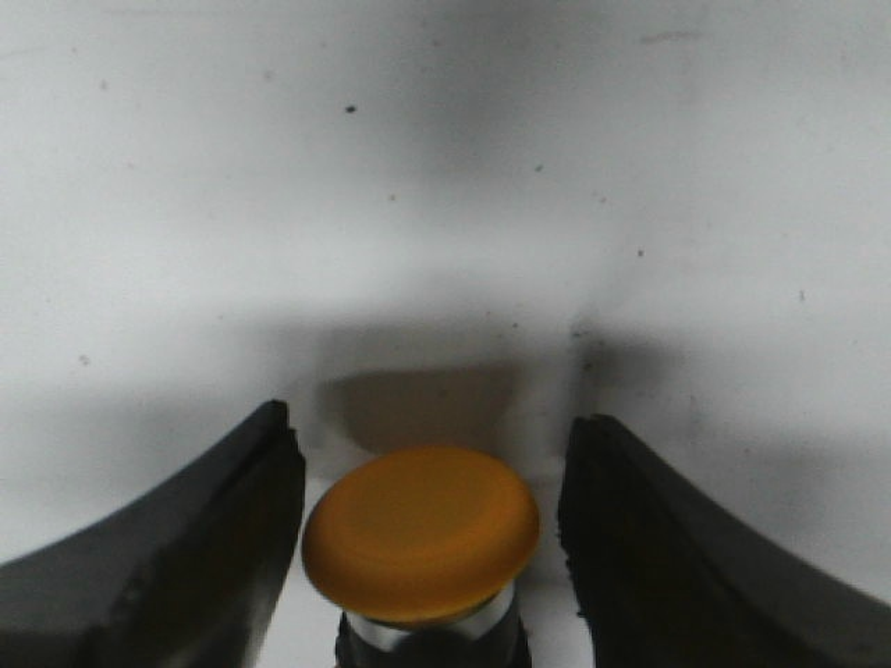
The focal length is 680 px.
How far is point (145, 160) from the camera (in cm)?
11.5
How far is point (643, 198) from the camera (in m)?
0.117
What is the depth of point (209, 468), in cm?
9.1
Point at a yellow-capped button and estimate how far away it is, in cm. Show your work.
Location: (422, 532)
Opposite edges: (310, 579), (529, 492)
Size in the image = √((529 - 310)² + (579 - 492)²) = 236 px
Real size ≈ 3.7 cm
Distance = focal length × real size / size in the image = 680 × 3.7 / 236 = 10.7 cm
